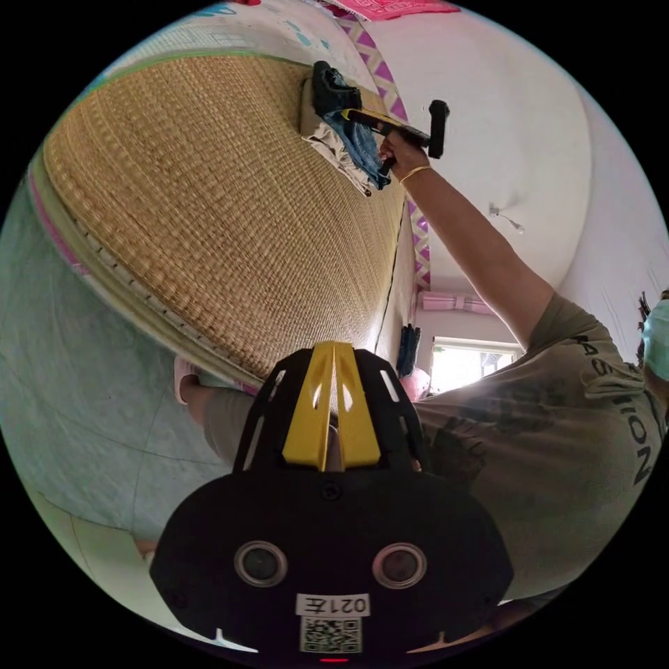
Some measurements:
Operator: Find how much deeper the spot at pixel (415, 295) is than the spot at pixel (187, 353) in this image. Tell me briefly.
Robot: Depth difference is 88.0 inches.
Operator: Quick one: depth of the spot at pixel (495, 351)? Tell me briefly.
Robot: Close to 82.1 inches.
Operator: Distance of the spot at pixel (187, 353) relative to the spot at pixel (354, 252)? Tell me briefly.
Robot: Approximately 17.7 inches.
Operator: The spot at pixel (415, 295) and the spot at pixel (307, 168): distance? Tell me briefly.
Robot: Roughly 95.0 inches.
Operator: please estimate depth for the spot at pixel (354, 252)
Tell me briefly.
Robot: 19.2 inches or so.
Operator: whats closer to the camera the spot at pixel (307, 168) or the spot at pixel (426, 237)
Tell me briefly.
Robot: Pretty sure it's the spot at pixel (307, 168).
